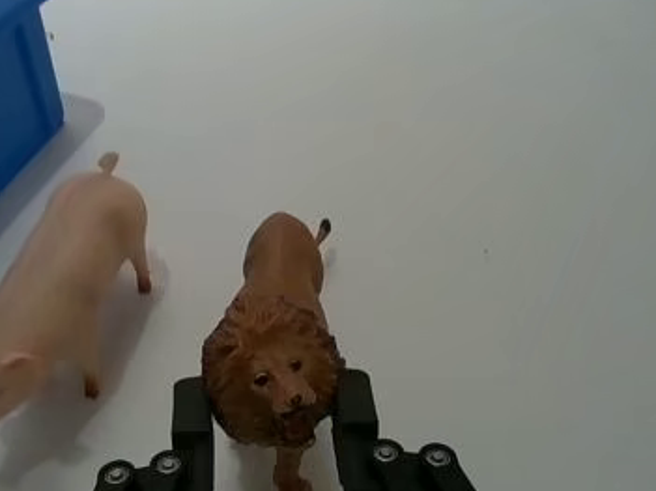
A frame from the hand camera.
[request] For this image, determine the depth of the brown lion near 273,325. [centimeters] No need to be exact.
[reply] 17
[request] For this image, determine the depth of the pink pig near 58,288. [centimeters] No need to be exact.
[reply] 20
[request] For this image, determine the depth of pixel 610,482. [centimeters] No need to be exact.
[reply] 22
